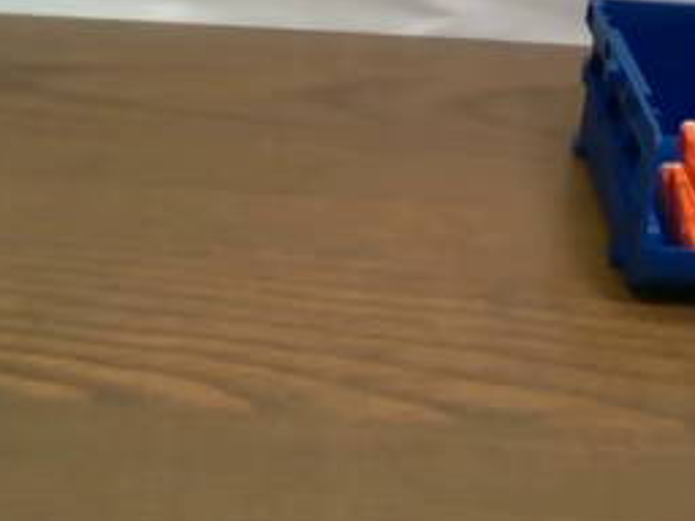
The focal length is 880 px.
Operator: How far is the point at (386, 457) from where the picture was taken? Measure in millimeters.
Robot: I'd say 317 millimeters.
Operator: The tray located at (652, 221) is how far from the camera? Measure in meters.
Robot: The depth is 0.367 meters.
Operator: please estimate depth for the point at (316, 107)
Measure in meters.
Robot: I'd say 0.519 meters.
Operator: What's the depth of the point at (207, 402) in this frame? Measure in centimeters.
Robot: 33.4 centimeters.
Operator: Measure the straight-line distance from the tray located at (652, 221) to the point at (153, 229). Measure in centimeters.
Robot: Just about 22.6 centimeters.
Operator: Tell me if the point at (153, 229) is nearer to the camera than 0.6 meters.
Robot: Yes.
